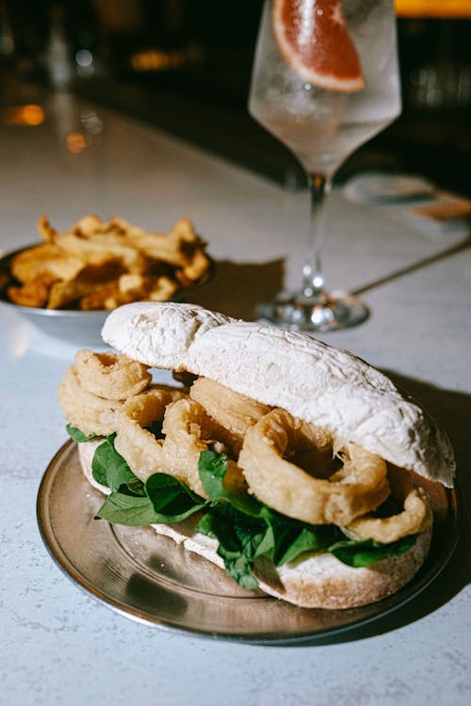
How long is the top half of bun at pixel x=288, y=378 in reality?
A: 9.7 centimeters
B: 18.6 centimeters
B

What distance is the battered onion ring at pixel x=304, y=486 from the camera at?
A: 28.5 centimeters
B: 48.7 centimeters
C: 16.6 centimeters
D: 9.7 centimeters
B

Find the distance between the top half of bun at pixel x=288, y=378 and the camera.
A: 52.7 centimeters
B: 36.9 centimeters
A

The sandwich, length end to end?
A: 4.0 centimeters
B: 11.5 centimeters
C: 6.8 centimeters
D: 19.7 centimeters
D

